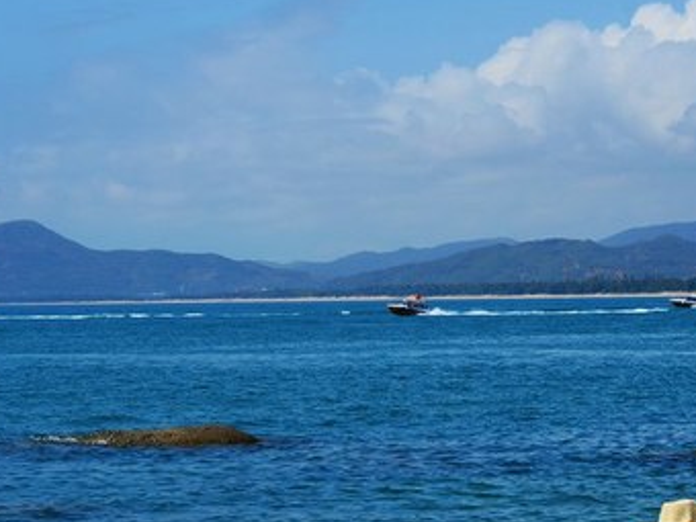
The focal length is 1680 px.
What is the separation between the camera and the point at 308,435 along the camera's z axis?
42981mm

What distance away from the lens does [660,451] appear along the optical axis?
35.2 meters

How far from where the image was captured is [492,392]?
61.0 meters

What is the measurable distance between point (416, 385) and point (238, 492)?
37.1m

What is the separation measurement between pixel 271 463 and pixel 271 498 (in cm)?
597

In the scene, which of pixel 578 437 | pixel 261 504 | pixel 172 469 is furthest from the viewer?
pixel 578 437

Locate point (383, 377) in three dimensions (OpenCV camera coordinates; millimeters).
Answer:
(1535, 5003, 71794)

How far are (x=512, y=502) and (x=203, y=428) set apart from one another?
37.2 feet

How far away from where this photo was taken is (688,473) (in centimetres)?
3044

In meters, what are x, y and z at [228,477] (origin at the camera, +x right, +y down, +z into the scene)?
(-2.20, 3.98, 30.75)

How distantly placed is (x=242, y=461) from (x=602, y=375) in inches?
1511

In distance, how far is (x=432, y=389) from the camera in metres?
62.8

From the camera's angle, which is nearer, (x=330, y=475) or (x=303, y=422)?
(x=330, y=475)

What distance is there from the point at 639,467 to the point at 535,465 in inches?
84.8

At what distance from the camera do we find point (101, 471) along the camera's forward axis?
105 feet

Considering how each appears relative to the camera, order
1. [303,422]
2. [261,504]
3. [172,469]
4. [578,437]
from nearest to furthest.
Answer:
[261,504], [172,469], [578,437], [303,422]

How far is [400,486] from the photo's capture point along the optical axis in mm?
29757

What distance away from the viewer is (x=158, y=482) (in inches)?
1187

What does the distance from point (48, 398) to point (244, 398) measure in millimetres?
7429

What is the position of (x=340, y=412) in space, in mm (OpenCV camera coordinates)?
(-221, 4669, 51616)

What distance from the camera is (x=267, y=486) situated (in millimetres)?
29667

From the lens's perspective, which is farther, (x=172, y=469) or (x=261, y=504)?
(x=172, y=469)

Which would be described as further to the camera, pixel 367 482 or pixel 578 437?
pixel 578 437
